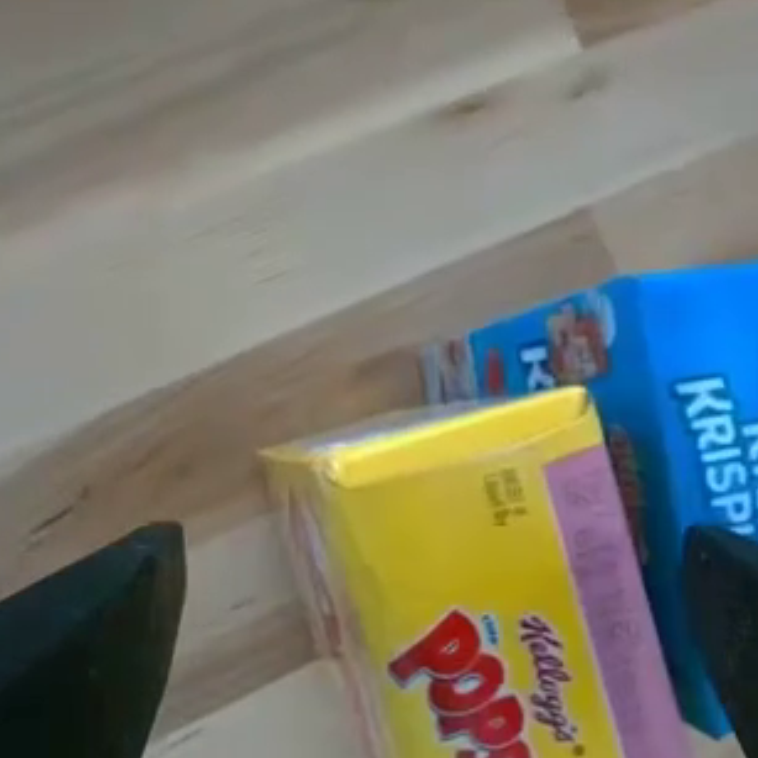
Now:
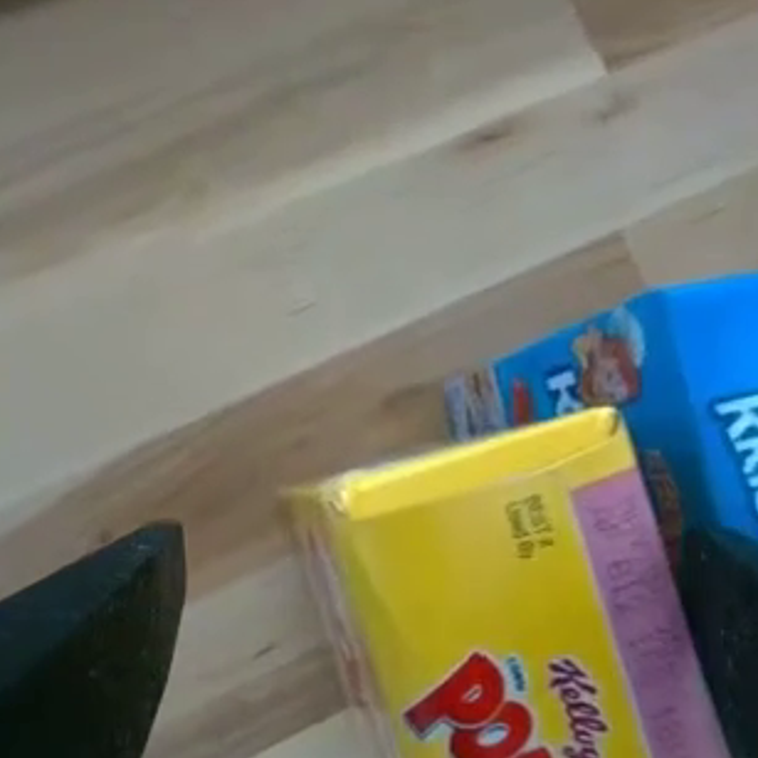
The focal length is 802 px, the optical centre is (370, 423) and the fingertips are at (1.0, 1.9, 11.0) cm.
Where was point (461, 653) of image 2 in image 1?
[441, 611]
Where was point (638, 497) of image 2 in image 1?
[604, 471]
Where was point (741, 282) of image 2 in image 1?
[707, 273]
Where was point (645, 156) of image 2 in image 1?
[617, 134]
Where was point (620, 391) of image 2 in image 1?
[590, 368]
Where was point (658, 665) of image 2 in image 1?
[616, 622]
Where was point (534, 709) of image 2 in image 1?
[505, 661]
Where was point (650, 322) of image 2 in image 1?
[621, 306]
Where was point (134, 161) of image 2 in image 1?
[113, 124]
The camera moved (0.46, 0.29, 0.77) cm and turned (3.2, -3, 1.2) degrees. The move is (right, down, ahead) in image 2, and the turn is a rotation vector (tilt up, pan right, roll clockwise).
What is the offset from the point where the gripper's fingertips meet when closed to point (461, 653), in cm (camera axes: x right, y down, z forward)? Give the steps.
Match in image 1: (441, 611)
Lens distortion: small
With the camera's turn undone = (441, 611) rotated by (-3.2, 3, -1.2) degrees = (489, 658)
Shift in x = 489 − 461 = 28 px
Pixels from centre = 489 − 370 = 119 px
Depth = (focal length × move right − pixels from centre × move ahead) / shift = (802 × 0.46 − 119 × 0.77) / 28 = (368.92 − 91.63) / 28 = 277.29 / 28 = 9.9 cm
Right of the camera = (x − centre x) × depth / focal length = (461 − 370) × 9.9 / 802 = 1.1 cm
Down from the camera = (y − centre y) × depth / focal length = (653 − 423) × 9.9 / 802 = 2.8 cm
From the fingertips = (right, down, depth) − fingertips = (1.1, 2.8, 9.9) − (1.0, 1.9, 11.0) = (0.1, 0.9, -1.1) cm
Between the fingers? yes
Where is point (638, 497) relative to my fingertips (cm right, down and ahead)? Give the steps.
Match in image 1: (604, 471)
Lens distortion: small
With the camera's turn undone = (604, 471) rotated by (-3.2, 3, -1.2) degrees = (653, 512)
Shift in x = 653 − 638 = 15 px
Pixels from centre = 653 − 370 = 283 px
Depth = (focal length × move right − pixels from centre × move ahead) / shift = (802 × 0.46 − 283 × 0.77) / 15 = (368.92 − 217.91) / 15 = 151.01 / 15 = 10.1 cm
Right of the camera = (x − centre x) × depth / focal length = (638 − 370) × 10.1 / 802 = 3.4 cm
Down from the camera = (y − centre y) × depth / focal length = (497 − 423) × 10.1 / 802 = 0.9 cm
From the fingertips = (right, down, depth) − fingertips = (3.4, 0.9, 10.1) − (1.0, 1.9, 11.0) = (2.4, -1.0, -0.9) cm
Between the fingers? maybe
